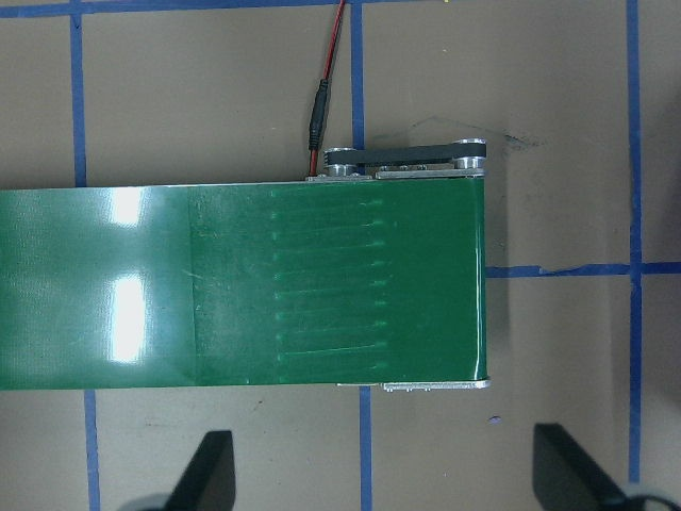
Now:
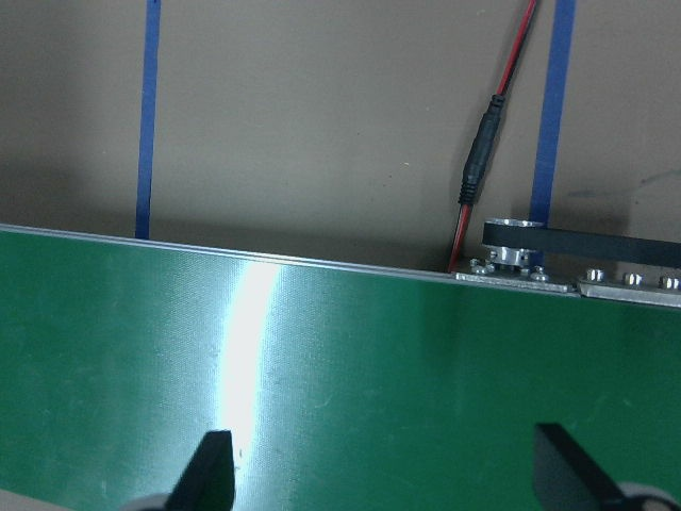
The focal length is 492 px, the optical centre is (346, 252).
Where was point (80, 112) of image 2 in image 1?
[19, 112]
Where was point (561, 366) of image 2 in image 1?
[372, 222]
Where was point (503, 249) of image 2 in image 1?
[336, 165]
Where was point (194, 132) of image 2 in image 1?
[117, 119]
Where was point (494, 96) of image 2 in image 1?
[321, 80]
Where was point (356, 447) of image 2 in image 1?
[261, 296]
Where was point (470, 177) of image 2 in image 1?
[314, 131]
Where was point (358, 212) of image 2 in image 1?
[244, 163]
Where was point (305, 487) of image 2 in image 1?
[231, 330]
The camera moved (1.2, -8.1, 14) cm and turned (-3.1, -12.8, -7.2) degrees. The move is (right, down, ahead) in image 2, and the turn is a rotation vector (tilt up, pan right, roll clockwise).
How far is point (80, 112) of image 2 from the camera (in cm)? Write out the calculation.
Match in image 1: (19, 112)
Lens distortion: small
Without the rotation = (19, 112) rotated by (3.1, 12.8, 7.2) degrees = (174, 69)
Shift in x = 174 - 80 = 94 px
Pixels from centre = 174 - 346 = -172 px
Depth = (focal length × move right - pixels from centre × move ahead) / shift = (492 × 1.2 - (-172) × 14) / 94 = (590.4 - (-2408)) / 94 = 2998.4 / 94 = 31.9 cm
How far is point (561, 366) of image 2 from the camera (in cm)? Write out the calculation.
Match in image 1: (372, 222)
Lens distortion: small
Without the rotation = (372, 222) rotated by (3.1, 12.8, 7.2) degrees = (491, 204)
Shift in y = 204 - 366 = -162 px
Pixels from centre = 204 - 252 = -48 px
Depth = (focal length × move down - pixels from centre × move ahead) / shift = (492 × (-8.1) - (-48) × 14) / (-162) = (-3985.2 - (-672)) / (-162) = -3313.2 / (-162) = 20.5 cm
